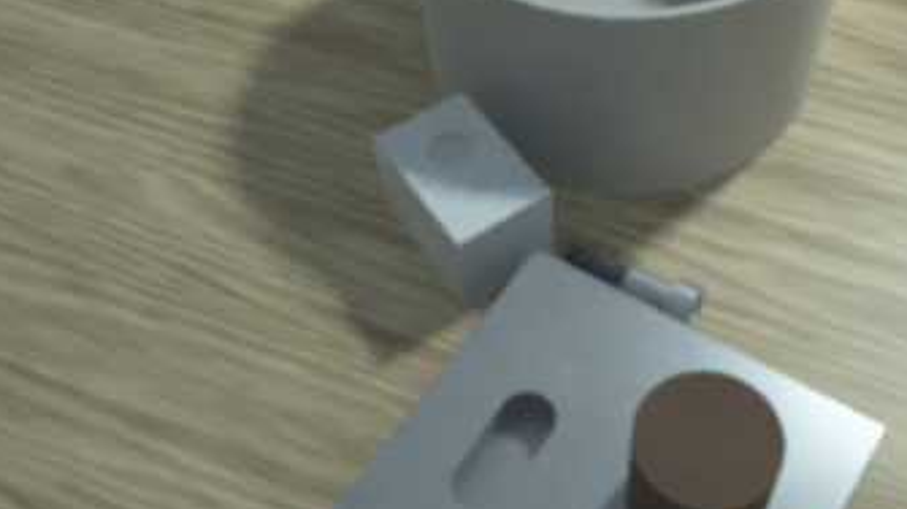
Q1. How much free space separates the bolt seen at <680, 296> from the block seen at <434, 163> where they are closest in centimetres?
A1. 0.6 cm

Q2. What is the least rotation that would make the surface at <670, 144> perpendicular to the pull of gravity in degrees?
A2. 89°

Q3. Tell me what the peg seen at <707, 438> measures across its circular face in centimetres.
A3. 4.3 cm

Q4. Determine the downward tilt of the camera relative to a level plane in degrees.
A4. 55°

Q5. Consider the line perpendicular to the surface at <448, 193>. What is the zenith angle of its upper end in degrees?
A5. 0°

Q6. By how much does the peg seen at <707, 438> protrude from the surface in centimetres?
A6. 4.8 cm

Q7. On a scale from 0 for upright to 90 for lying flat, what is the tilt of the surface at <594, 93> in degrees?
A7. 1°

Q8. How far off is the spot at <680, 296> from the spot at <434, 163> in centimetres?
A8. 10.3 cm

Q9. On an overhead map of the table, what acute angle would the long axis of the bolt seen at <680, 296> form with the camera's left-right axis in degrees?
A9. 33°

